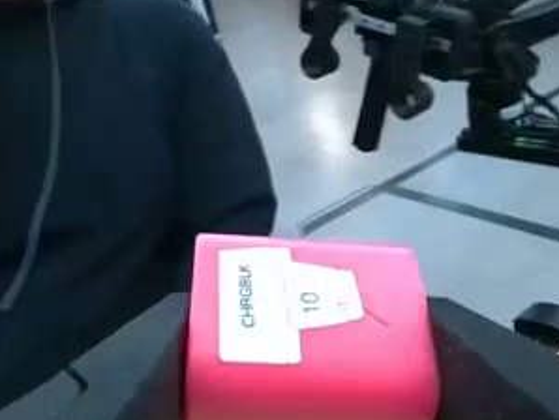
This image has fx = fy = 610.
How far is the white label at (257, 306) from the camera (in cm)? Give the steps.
Real size ≈ 1.1 cm
Edges: (220, 306), (287, 306)
Size in the image = 287 − 220 = 67 px
Depth = focal length × real size / size in the image = 610 × 1.1 / 67 = 10.0 cm
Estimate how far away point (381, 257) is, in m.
0.103
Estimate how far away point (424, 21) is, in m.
0.541
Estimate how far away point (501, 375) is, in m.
0.073
